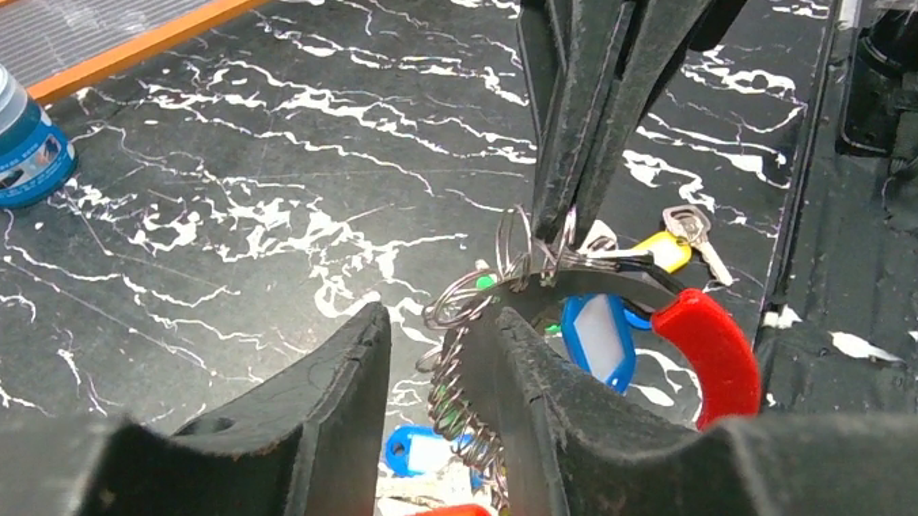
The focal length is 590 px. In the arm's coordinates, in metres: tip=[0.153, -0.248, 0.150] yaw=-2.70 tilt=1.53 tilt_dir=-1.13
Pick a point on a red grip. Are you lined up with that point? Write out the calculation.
Red grip: at (693, 323)
Where the gripper would land if lowered vertically: (465, 470)
Offset right in the image ≈ 0.067 m
Offset up in the image ≈ 0.001 m
Image right, in the arm's axes = (cos(yaw), sin(yaw)) = (cos(-2.70), sin(-2.70)) = (-0.904, -0.427)
Image up, in the arm's axes = (-sin(yaw), cos(yaw)) = (0.427, -0.904)
Move = offset right × image right + offset up × image up = 0.067 × (-0.904, -0.427) + 0.001 × (0.427, -0.904) = (-0.060, -0.030) m
Goal = tip + move = (0.153, -0.248) + (-0.060, -0.030) = (0.093, -0.278) m
Length of the move = √((-0.060)² + (-0.030)²) = 0.067 m
Lined up (within 0.02 m)? 0.067 ≥ 0.02, so no
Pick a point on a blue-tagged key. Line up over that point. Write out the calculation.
Blue-tagged key: at (596, 330)
Where the gripper would land if lowered vertically: (465, 470)
Offset right in the image ≈ 0.042 m
Offset up in the image ≈ 0.003 m
Image right, in the arm's axes = (cos(yaw), sin(yaw)) = (cos(-2.70), sin(-2.70)) = (-0.904, -0.427)
Image up, in the arm's axes = (-sin(yaw), cos(yaw)) = (0.427, -0.904)
Move = offset right × image right + offset up × image up = 0.042 × (-0.904, -0.427) + 0.003 × (0.427, -0.904) = (-0.037, -0.021) m
Goal = tip + move = (0.153, -0.248) + (-0.037, -0.021) = (0.116, -0.269) m
Length of the move = √((-0.037)² + (-0.021)²) = 0.043 m
Lined up before the move (within 0.02 m)? 0.043 ≥ 0.02, so no
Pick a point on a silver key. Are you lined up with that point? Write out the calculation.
Silver key: at (689, 224)
Where the gripper would land if lowered vertically: (465, 470)
Offset right in the image ≈ 0.126 m
Offset up in the image ≈ 0.125 m
Image right, in the arm's axes = (cos(yaw), sin(yaw)) = (cos(-2.70), sin(-2.70)) = (-0.904, -0.427)
Image up, in the arm's axes = (-sin(yaw), cos(yaw)) = (0.427, -0.904)
Move = offset right × image right + offset up × image up = 0.126 × (-0.904, -0.427) + 0.125 × (0.427, -0.904) = (-0.061, -0.167) m
Goal = tip + move = (0.153, -0.248) + (-0.061, -0.167) = (0.092, -0.415) m
Length of the move = √((-0.061)² + (-0.167)²) = 0.178 m
Lined up (within 0.02 m)? 0.178 ≥ 0.02, so no
